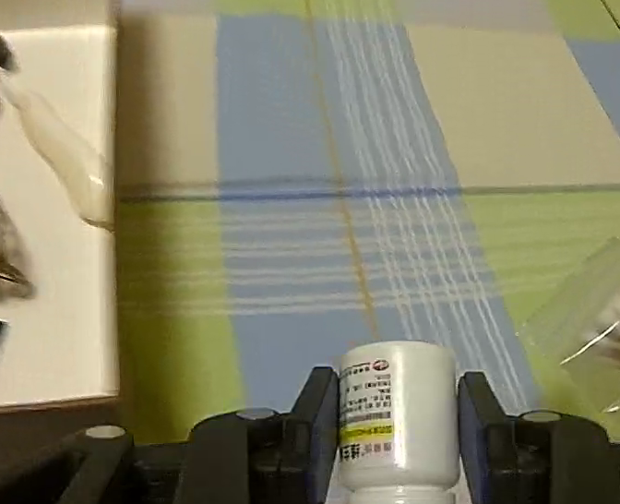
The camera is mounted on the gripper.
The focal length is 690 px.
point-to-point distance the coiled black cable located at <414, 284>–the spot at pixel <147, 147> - Not in this picture.
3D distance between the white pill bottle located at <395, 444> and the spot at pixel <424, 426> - 0.007 meters.
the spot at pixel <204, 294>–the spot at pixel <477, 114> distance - 0.236 meters.
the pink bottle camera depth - Not visible.
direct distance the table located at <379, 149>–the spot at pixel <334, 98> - 0.052 meters.
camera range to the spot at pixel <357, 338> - 0.341 meters.
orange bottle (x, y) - No orange bottle in view.
